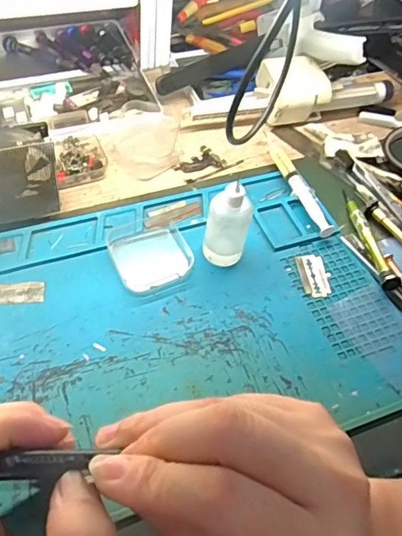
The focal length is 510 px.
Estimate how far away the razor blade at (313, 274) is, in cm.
44.2
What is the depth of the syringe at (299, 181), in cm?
50.1
